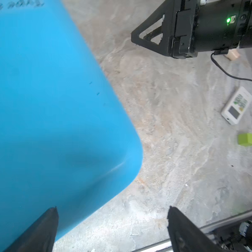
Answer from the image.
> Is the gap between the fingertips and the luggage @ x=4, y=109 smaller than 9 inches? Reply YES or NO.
YES
